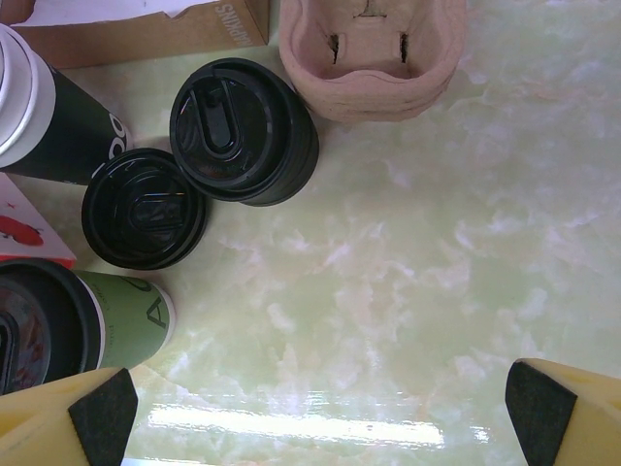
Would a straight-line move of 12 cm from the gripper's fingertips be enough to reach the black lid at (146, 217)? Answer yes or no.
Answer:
no
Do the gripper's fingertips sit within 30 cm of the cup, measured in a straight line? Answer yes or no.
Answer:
yes
